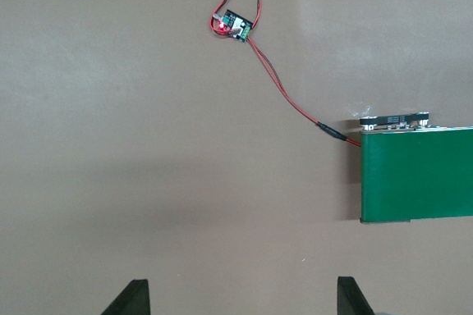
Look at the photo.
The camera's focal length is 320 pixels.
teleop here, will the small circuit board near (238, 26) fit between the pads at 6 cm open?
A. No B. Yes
B. Yes
